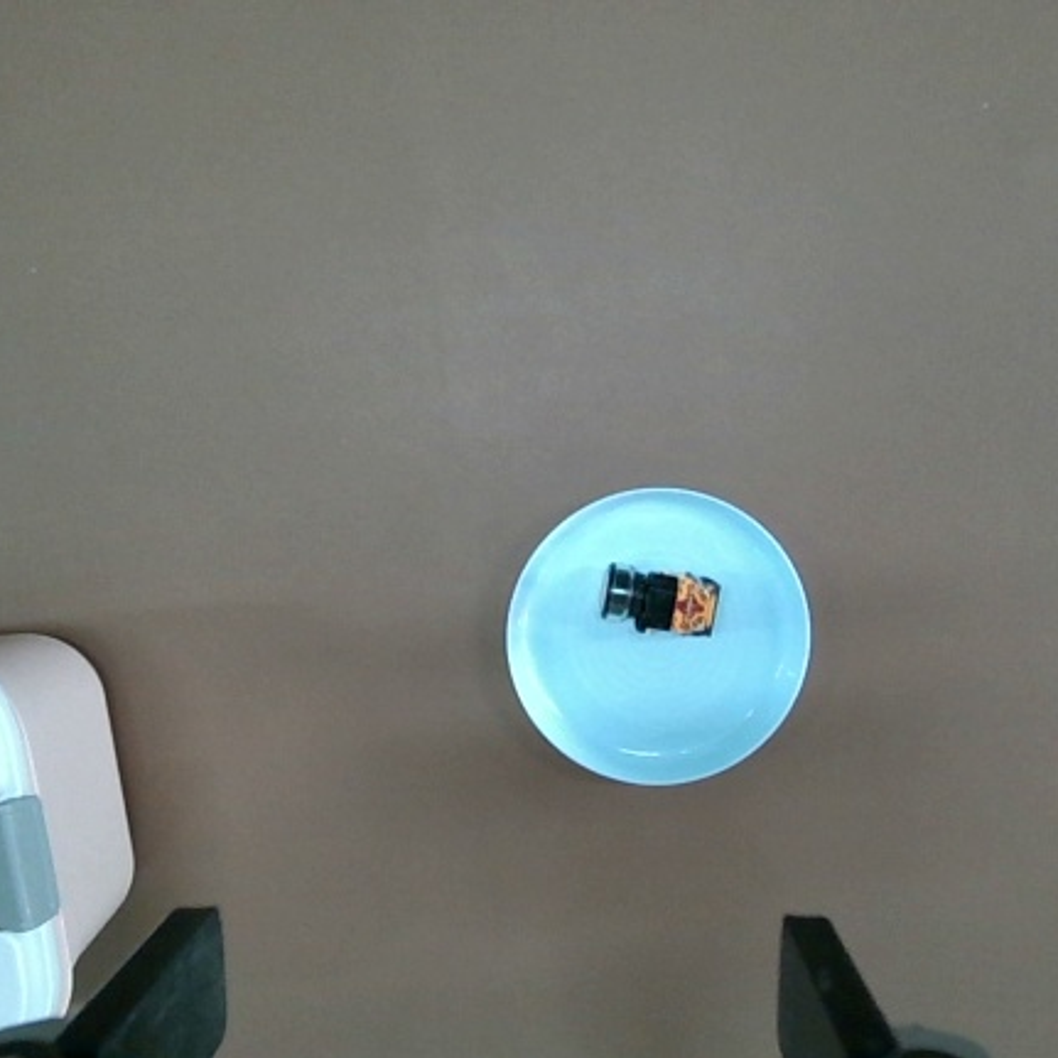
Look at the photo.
width (the light blue plate at (659, 713)) (cm) = 18.6
the orange switch at (666, 597) to the light blue plate at (659, 713) dist (cm) = 8.1
distance from camera to the light blue plate at (659, 713) (cm) = 60.4
